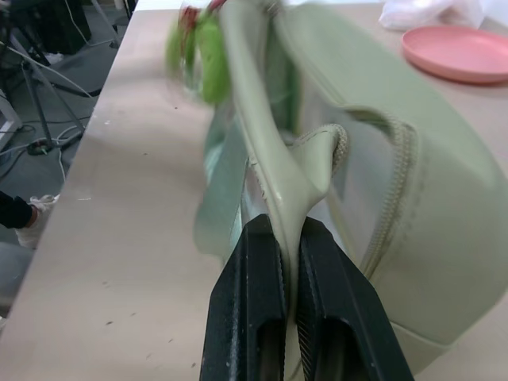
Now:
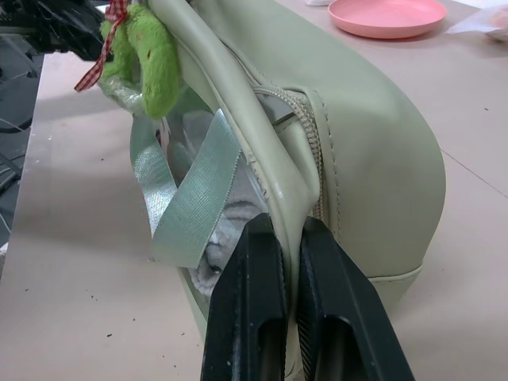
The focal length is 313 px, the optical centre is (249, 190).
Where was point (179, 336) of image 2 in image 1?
[170, 343]
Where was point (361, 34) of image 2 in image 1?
[431, 72]
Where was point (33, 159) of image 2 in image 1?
[89, 139]
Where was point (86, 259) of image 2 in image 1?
[110, 247]
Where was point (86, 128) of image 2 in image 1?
[140, 120]
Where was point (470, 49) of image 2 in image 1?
out of view
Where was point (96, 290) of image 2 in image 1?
[111, 278]
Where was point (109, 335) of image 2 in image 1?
[111, 324]
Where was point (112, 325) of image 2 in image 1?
[116, 315]
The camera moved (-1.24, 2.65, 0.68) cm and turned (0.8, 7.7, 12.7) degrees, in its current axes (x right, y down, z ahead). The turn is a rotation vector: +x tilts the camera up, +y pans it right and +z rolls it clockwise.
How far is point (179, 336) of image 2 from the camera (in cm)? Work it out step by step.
Match in image 1: (170, 343)
Lens distortion: small
Without the rotation = (170, 343) rotated by (-0.8, -7.7, -12.7) degrees = (161, 373)
Shift in y = 373 - 336 = 37 px
Pixels from centre = 373 - 190 = 183 px
Depth = (focal length * move down - pixels from centre * move ahead) / shift = (313 * 2.65 - 183 * 0.68) / 37 = (829.45 - 124.44) / 37 = 705.01 / 37 = 19.1 cm
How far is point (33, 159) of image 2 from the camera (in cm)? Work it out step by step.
Match in image 1: (89, 139)
Lens distortion: small
Without the rotation = (89, 139) rotated by (-0.8, -7.7, -12.7) degrees = (25, 184)
Shift in y = 184 - 159 = 25 px
Pixels from centre = 184 - 190 = -6 px
Depth = (focal length * move down - pixels from centre * move ahead) / shift = (313 * 2.65 - (-6) * 0.68) / 25 = (829.45 - (-4.08)) / 25 = 833.53 / 25 = 33.3 cm
